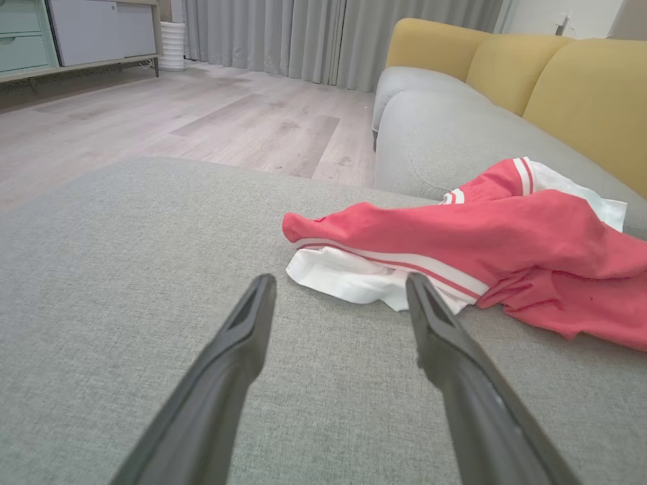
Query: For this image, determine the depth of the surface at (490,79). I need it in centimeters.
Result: 191.0
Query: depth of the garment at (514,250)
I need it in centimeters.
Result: 21.6
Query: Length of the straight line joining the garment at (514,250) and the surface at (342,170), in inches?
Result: 51.9
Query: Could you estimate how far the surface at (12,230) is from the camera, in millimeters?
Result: 280
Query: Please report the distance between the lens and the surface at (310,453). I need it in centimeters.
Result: 15.3
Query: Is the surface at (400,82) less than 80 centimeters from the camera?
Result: No.
